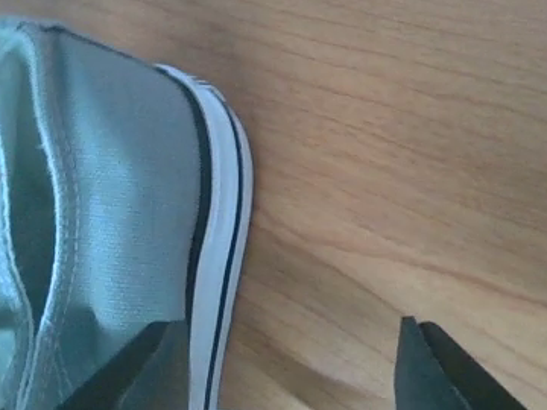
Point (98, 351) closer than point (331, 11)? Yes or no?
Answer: yes
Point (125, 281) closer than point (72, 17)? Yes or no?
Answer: yes
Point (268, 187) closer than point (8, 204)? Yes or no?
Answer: no
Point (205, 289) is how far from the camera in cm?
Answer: 16.9 cm
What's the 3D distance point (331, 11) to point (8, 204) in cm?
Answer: 10.9 cm
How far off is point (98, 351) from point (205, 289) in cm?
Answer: 3.4 cm
